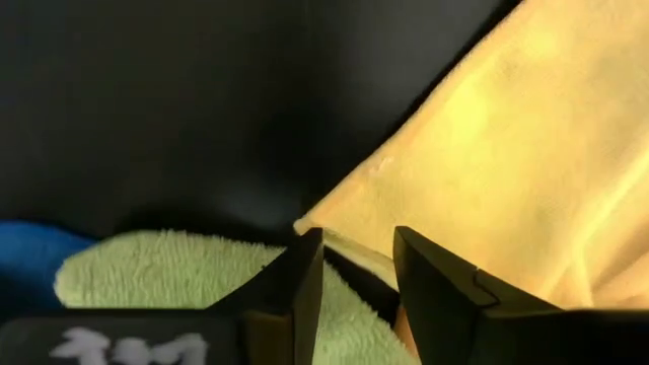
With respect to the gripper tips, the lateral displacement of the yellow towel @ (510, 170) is 6.4 cm to the right.
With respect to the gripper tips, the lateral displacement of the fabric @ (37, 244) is 12.3 cm to the left.
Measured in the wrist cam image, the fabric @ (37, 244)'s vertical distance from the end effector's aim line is 1.1 cm down.
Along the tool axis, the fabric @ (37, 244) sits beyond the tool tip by 1.4 cm.
